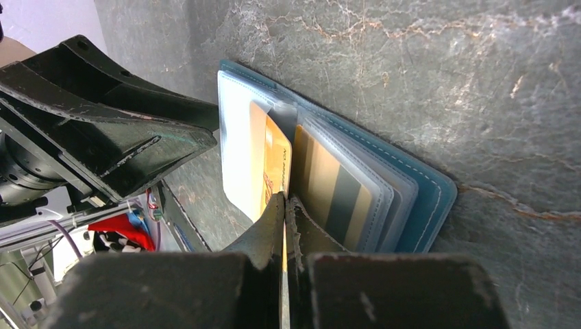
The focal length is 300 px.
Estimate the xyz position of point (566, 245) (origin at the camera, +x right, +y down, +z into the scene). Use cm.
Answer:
(7.0, 2.0, 7.5)

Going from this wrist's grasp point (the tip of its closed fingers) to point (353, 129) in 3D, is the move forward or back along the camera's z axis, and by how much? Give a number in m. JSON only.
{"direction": "back", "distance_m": 0.031}

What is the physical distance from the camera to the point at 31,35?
24.63 inches

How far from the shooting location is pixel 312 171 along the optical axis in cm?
13.0

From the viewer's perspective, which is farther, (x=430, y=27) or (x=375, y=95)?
(x=375, y=95)

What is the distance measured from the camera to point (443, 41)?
0.279 feet

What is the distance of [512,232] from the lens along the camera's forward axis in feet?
0.275

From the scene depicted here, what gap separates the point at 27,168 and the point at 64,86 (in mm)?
68

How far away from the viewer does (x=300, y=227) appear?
0.096 metres

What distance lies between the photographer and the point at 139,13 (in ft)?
1.136

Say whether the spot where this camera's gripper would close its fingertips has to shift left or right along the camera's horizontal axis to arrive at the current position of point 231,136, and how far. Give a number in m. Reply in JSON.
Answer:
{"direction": "left", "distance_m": 0.037}

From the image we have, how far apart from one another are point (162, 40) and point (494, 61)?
0.309 metres

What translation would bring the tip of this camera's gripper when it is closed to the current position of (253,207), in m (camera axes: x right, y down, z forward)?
(-0.022, 0.011, 0.048)

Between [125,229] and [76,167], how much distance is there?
845 mm

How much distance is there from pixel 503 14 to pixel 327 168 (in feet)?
0.238

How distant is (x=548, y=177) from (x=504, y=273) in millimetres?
33

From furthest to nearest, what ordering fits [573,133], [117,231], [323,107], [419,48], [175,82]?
[117,231]
[175,82]
[323,107]
[419,48]
[573,133]

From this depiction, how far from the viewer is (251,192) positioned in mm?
194

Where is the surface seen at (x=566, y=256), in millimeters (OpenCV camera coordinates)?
(71, 23, 75)

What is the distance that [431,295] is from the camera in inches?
1.20

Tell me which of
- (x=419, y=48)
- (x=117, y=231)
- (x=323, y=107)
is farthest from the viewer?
(x=117, y=231)

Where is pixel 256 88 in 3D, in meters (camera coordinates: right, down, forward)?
(-0.018, -0.041, 0.160)

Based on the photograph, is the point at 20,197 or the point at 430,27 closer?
the point at 430,27

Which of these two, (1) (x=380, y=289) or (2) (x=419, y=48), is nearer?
(1) (x=380, y=289)

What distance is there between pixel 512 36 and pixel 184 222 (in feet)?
1.504

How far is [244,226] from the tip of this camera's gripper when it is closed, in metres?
0.118

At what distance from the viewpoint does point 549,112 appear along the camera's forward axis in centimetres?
7.0
